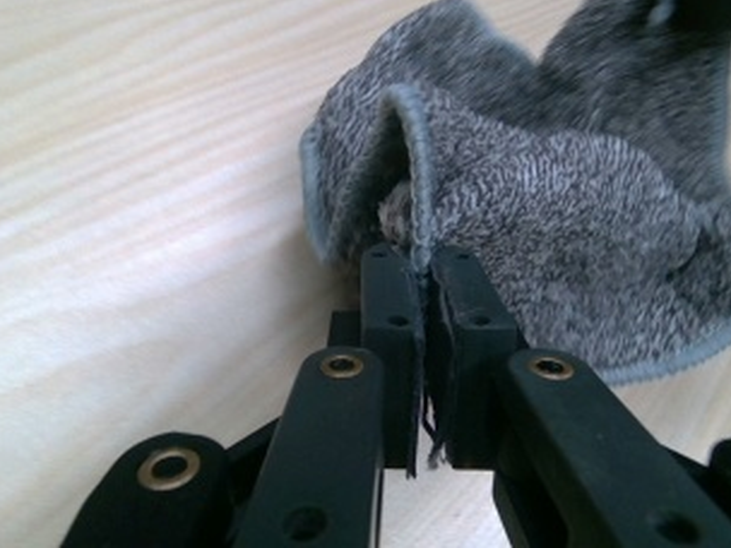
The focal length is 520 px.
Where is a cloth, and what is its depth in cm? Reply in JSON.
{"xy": [542, 162], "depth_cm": 13.5}
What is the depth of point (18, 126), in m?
0.169
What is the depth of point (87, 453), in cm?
12.7
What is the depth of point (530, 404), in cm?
6.5
